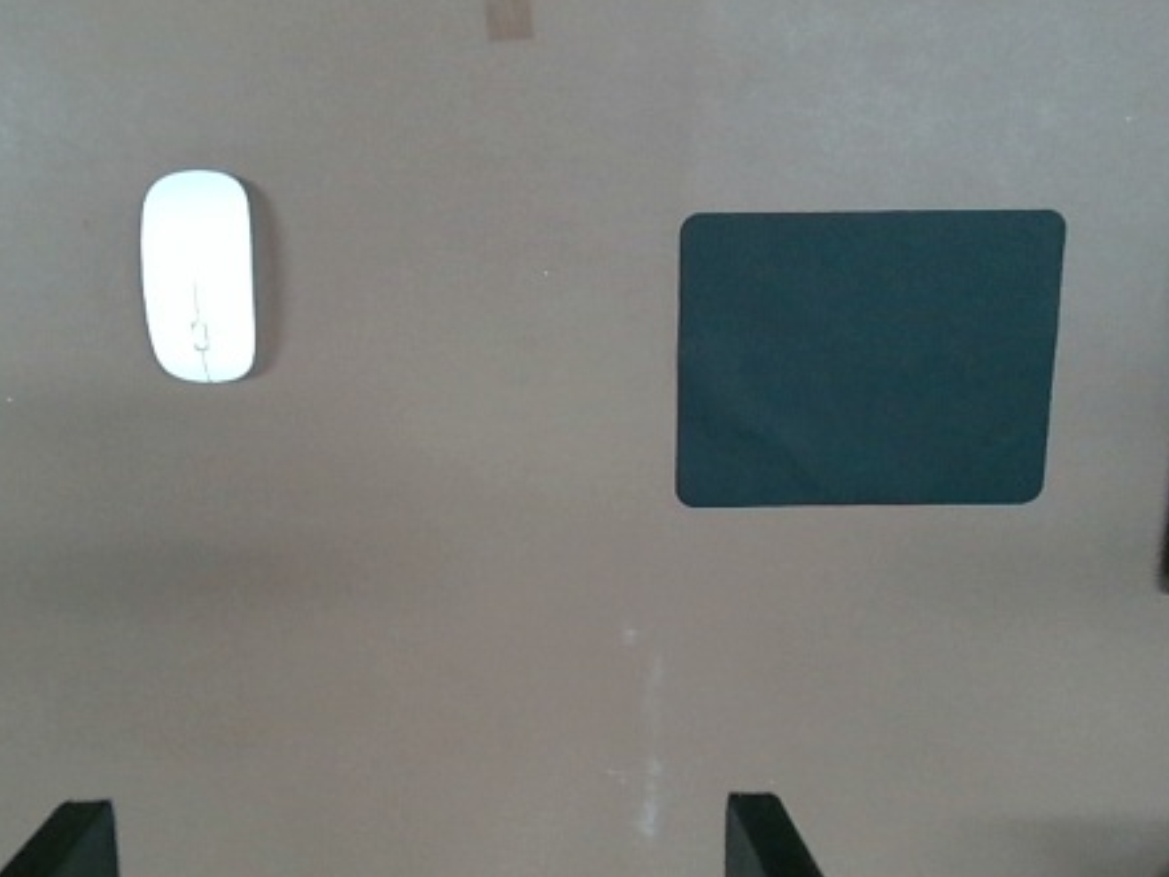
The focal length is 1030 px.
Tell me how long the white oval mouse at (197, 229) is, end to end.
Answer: about 11.3 cm
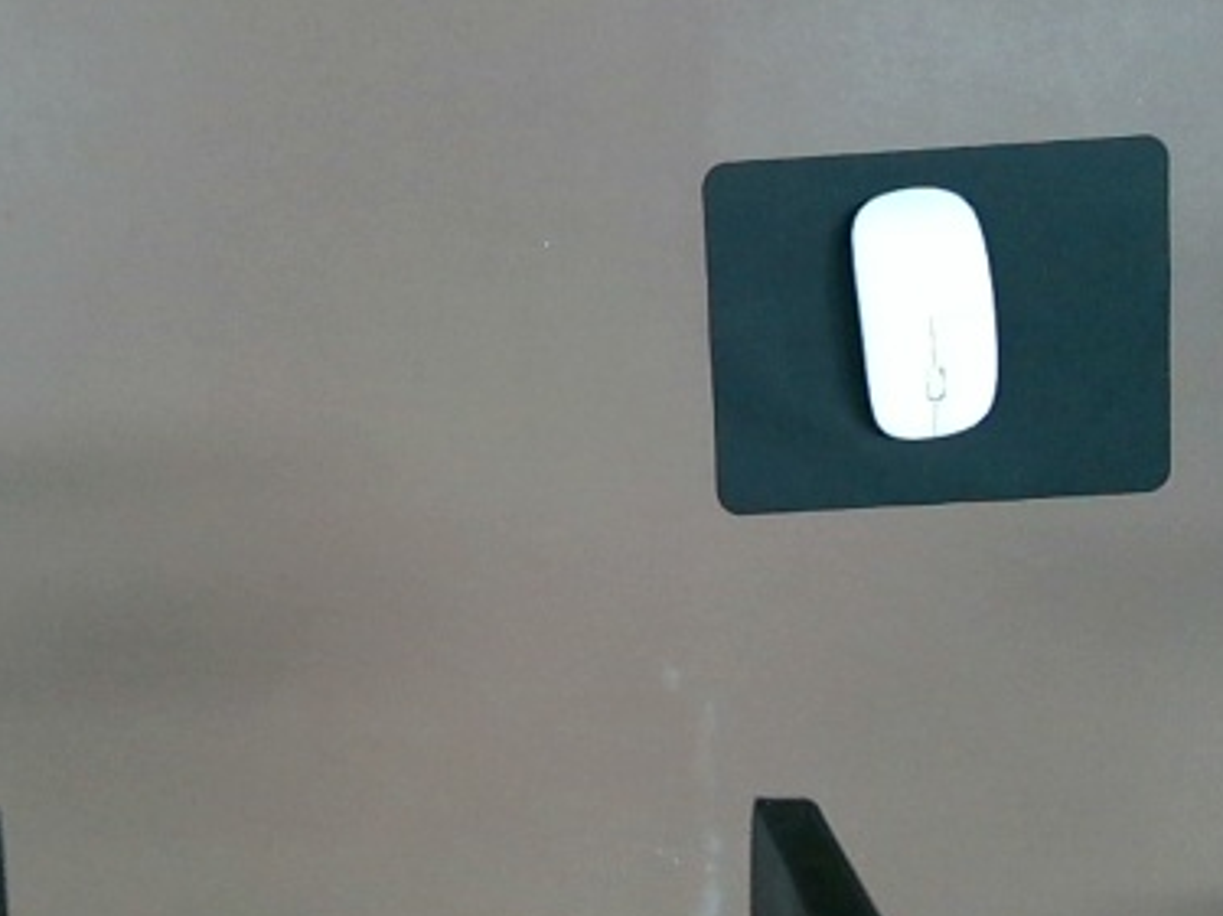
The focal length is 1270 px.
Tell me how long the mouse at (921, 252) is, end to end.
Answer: about 11.5 cm
